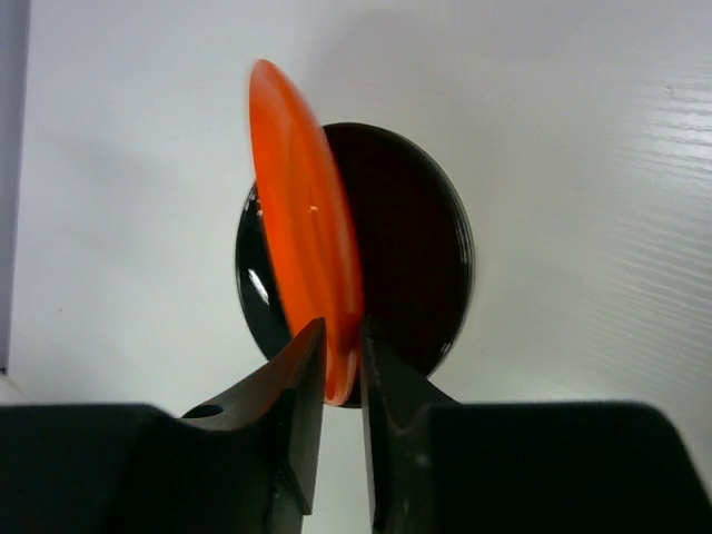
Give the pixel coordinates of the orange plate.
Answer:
[307, 211]

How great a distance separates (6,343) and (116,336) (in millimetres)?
235

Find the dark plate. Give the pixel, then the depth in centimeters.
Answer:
(406,245), 21.3 centimeters

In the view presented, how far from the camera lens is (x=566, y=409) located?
3.3cm

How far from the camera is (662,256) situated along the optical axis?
188 millimetres

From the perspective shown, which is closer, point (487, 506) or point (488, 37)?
point (487, 506)

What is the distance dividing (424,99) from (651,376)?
0.174m

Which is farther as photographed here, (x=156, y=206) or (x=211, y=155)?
(x=156, y=206)

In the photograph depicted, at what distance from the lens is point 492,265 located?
0.739ft

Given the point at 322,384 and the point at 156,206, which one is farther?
the point at 156,206

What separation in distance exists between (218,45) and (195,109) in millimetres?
49

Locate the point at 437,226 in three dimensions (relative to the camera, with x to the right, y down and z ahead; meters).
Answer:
(0.037, -0.020, 0.205)

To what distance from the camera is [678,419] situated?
18.9cm

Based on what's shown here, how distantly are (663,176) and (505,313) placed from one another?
9.1 cm

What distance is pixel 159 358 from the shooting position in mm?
371

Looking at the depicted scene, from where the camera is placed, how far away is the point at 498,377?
227 mm

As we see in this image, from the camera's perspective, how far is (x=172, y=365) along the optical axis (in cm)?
36.1

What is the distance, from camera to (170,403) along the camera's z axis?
0.364 m

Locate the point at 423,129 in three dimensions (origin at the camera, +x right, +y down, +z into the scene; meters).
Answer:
(0.035, -0.077, 0.239)
